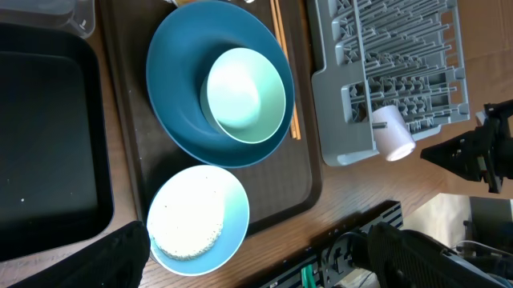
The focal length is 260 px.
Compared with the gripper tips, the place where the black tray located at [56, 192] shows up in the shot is higher.
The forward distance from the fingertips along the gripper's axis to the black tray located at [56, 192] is 5.1 in.
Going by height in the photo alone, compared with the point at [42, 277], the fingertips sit higher.
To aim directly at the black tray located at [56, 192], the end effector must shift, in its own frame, down.
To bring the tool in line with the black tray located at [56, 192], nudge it left.
